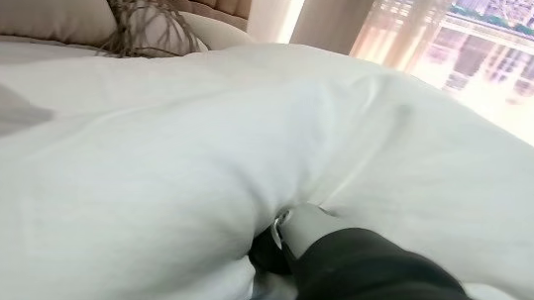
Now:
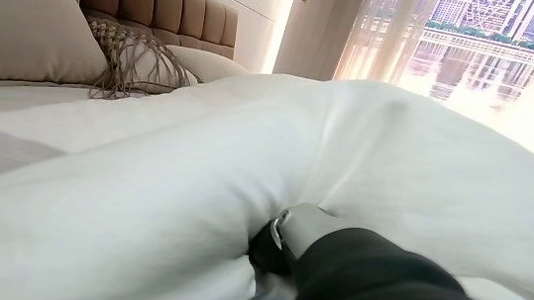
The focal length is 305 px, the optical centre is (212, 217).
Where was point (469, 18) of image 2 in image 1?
[493, 6]
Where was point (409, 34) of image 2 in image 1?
[431, 18]
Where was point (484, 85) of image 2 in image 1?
[502, 78]
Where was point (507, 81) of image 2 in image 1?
[526, 75]
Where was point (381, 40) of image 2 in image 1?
[401, 23]
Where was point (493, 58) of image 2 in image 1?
[514, 50]
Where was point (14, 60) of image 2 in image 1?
[20, 15]
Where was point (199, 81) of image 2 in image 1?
[210, 49]
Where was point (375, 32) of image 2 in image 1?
[396, 14]
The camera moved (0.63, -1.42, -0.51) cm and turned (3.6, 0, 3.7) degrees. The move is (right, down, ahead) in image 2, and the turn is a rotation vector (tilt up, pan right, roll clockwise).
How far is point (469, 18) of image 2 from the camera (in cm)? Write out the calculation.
Match in image 1: (493, 6)
Lens distortion: small
Corrected for the turn = (493, 6) rotated by (-3.6, 0, -3.7) degrees = (468, 17)
Disparity in x = 468 - 469 = -1 px, too small to triangulate
Depth by eye ≈ 174.3 cm
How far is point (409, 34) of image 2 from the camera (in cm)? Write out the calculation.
Match in image 1: (431, 18)
Lens distortion: small
Corrected for the turn = (431, 18) rotated by (-3.6, 0, -3.7) degrees = (410, 31)
Disparity in y = 31 - 34 = -3 px, too small to triangulate
Depth by eye ≈ 191.8 cm
